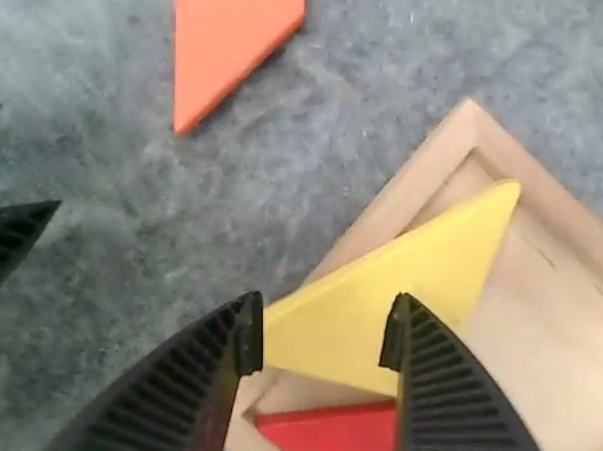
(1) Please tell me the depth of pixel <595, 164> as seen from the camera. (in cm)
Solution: 18.3 cm.
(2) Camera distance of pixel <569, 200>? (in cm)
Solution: 16.6 cm.
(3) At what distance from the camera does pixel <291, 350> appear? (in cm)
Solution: 15.3 cm.
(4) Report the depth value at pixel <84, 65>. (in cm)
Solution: 16.1 cm.
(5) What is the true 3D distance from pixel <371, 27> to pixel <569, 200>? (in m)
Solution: 0.084 m.
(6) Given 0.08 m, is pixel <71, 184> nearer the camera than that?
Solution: No.
